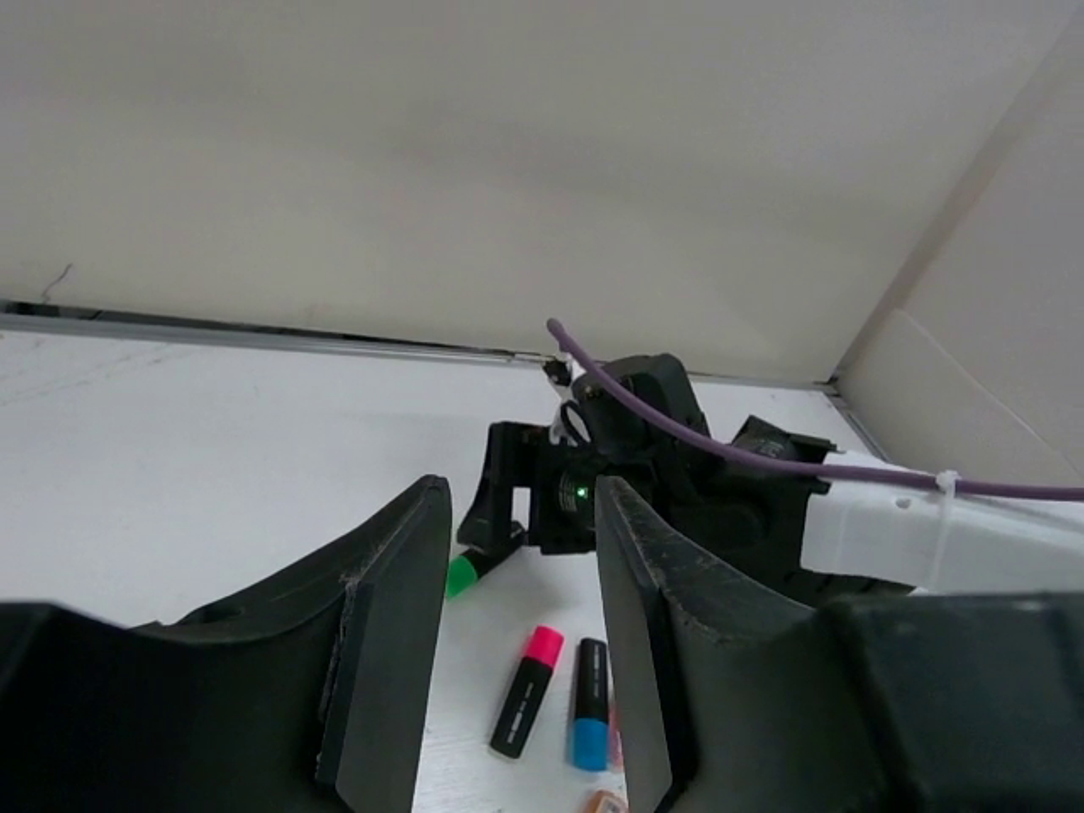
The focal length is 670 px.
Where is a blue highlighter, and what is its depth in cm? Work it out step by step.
Pixel: (593, 676)
Edge pixels: (589, 771), (593, 639)
Span in pixels = √((593 - 589)² + (771 - 639)²) = 132 px
True span ≈ 10.3 cm
Distance = focal length × true span / span in pixels = 670 × 10.3 / 132 = 52.3 cm
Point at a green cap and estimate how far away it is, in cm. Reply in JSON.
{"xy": [461, 571], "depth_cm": 56.1}
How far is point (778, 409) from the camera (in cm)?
94.1
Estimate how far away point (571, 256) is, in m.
0.780
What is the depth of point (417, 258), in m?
0.725
